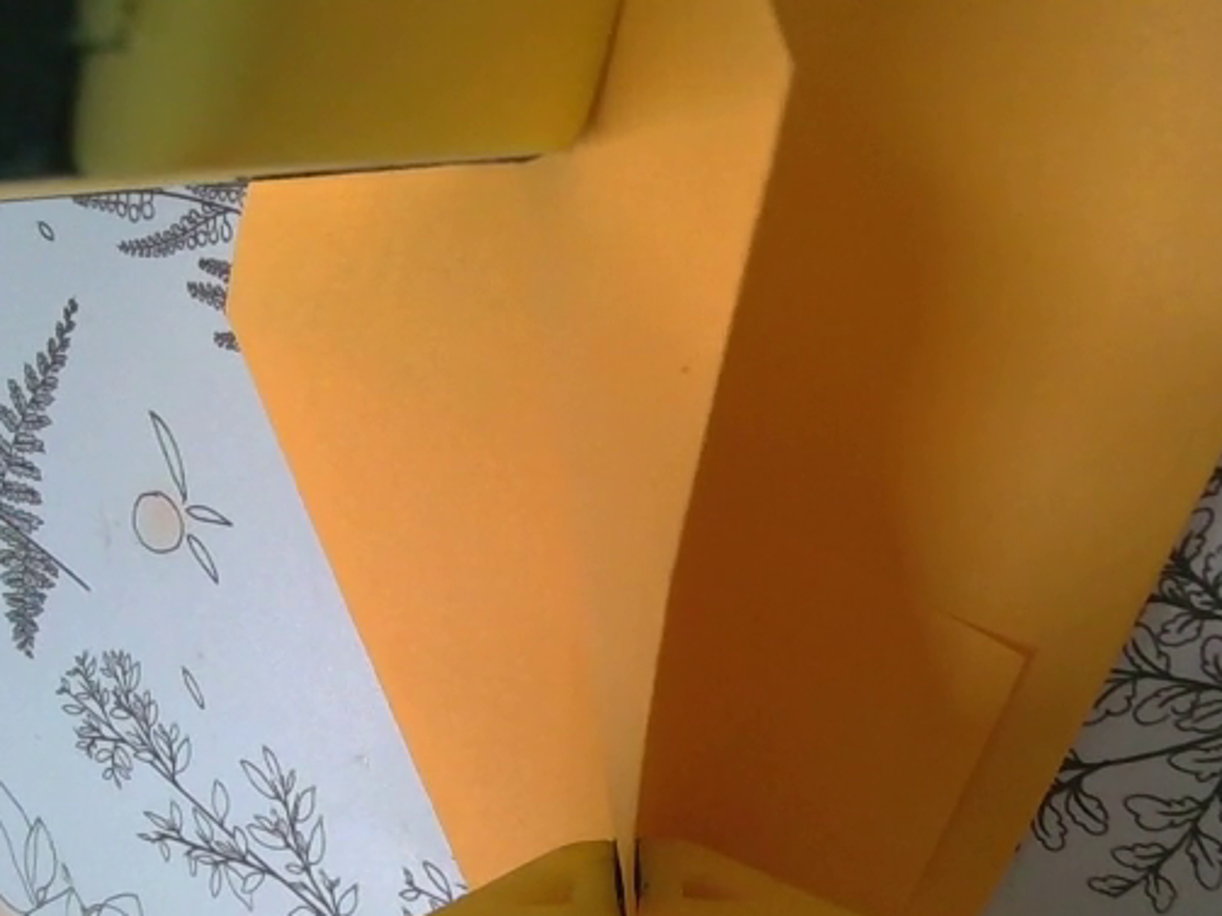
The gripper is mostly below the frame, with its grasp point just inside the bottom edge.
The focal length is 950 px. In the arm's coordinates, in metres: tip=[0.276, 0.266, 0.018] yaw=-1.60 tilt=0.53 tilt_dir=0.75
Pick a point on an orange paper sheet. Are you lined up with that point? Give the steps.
Orange paper sheet: pixel (783, 421)
Spot straight below the gripper: (644, 869)
Gap right in the image ~ 0.016 m
Gap up in the image ~ 0.045 m
Image right, in the arm's axes = (cos(yaw), sin(yaw)) = (cos(-1.60), sin(-1.60)) = (-0.029, -1.000)
Image up, in the arm's axes = (-sin(yaw), cos(yaw)) = (1.000, -0.029)
Move = gap right * image right + gap up * image up = 0.016 * (-0.029, -1.000) + 0.045 * (1.000, -0.029) = (0.045, -0.017) m
Goal = tip + move = (0.276, 0.266) + (0.045, -0.017) = (0.321, 0.249) m
Length of the move = sqrt(0.045**2 + (-0.017)**2) = 0.048 m
Lined up (within 0.02 m)? 0.048 >= 0.02, so no
